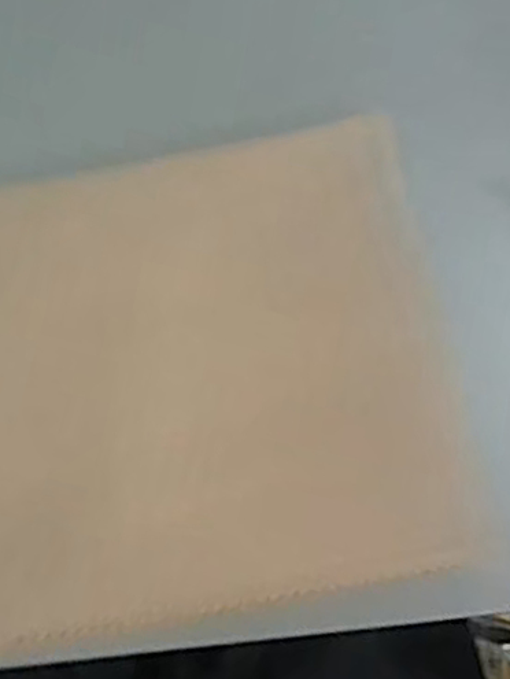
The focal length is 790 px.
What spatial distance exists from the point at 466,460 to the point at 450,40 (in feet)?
0.984

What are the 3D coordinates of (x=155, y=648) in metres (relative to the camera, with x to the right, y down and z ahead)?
(-0.044, 0.134, 0.361)

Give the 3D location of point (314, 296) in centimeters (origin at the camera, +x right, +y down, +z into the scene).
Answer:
(2.9, -2.1, 39.1)

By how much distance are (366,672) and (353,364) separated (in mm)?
234

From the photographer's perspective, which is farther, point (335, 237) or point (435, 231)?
point (435, 231)

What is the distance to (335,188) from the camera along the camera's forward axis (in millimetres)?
394

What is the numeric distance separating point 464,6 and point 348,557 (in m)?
0.371

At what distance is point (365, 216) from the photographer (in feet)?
1.294

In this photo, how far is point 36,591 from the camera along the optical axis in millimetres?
360

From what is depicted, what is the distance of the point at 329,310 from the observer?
390 millimetres

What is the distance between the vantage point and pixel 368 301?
390 millimetres

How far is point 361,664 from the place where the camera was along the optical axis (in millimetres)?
519

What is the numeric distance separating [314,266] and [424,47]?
0.757 ft

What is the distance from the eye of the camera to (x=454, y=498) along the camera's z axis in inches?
14.57

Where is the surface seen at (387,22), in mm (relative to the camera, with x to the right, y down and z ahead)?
(91, -217, 529)

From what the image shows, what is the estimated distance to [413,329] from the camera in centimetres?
38.7

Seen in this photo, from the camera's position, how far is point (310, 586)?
0.357 metres

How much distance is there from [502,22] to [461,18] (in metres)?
0.027

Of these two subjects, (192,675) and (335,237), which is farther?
(192,675)

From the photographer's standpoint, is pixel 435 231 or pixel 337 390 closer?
pixel 337 390

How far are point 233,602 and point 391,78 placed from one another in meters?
0.358
